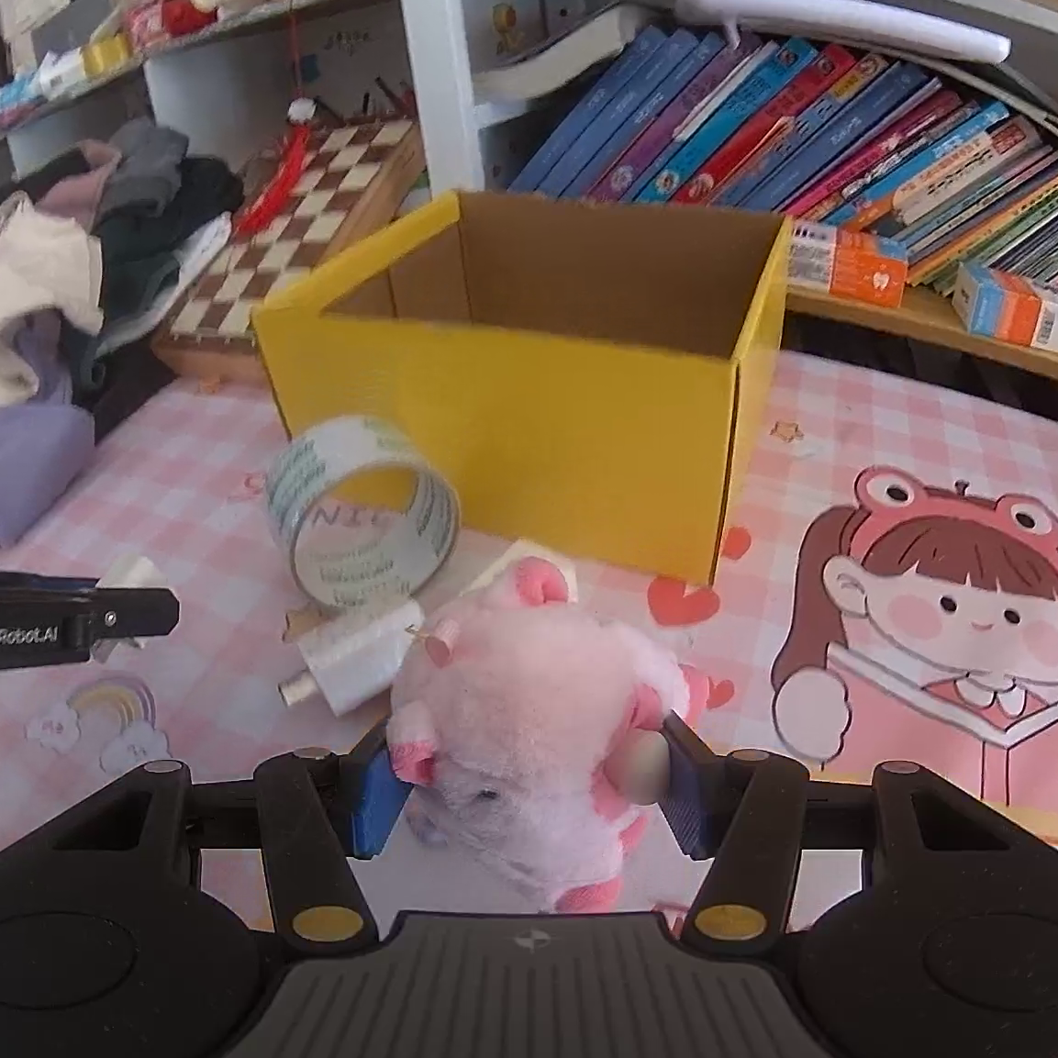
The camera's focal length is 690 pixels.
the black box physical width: Not in this picture
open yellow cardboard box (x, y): (551, 410)
